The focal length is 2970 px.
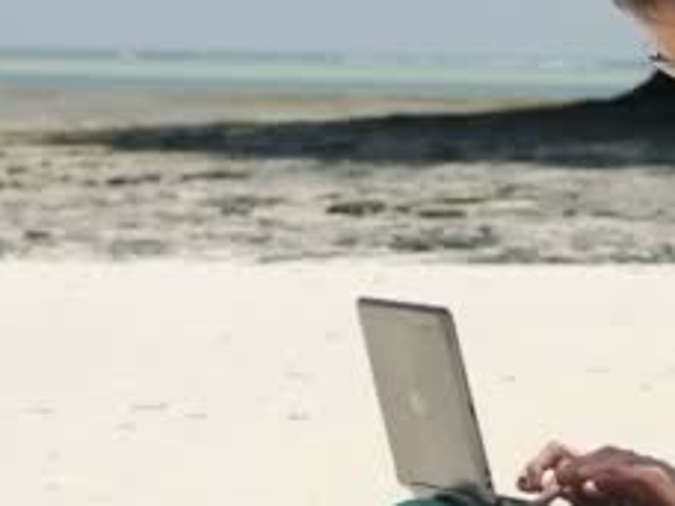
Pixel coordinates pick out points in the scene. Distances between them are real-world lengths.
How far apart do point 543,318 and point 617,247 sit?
106 inches

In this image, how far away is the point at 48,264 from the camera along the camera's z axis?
966 centimetres

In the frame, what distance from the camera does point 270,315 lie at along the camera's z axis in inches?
324

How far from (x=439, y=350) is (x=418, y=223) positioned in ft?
27.3

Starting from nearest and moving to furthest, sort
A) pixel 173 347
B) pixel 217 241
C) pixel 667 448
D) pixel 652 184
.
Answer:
pixel 667 448
pixel 173 347
pixel 217 241
pixel 652 184

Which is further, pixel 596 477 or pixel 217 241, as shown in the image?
pixel 217 241

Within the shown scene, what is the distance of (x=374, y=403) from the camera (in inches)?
265

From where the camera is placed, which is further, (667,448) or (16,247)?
(16,247)

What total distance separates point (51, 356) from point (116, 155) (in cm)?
987

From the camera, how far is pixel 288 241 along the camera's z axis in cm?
1105

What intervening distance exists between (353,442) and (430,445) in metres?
2.59

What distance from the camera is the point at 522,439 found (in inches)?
248

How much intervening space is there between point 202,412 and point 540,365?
39.0 inches

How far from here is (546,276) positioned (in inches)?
358

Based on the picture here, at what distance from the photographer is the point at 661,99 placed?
895 inches

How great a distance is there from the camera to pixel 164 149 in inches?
709

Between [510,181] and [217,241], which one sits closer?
[217,241]

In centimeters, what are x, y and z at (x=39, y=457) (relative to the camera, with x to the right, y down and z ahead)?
(-60, 42, 608)

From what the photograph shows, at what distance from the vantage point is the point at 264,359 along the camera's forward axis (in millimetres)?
7428

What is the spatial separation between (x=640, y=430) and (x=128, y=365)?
1487 millimetres

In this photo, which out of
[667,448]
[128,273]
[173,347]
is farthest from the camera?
[128,273]

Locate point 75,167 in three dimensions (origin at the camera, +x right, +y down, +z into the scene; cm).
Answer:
(-140, -46, 1607)

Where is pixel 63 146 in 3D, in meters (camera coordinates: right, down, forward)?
(-1.70, -0.66, 18.66)
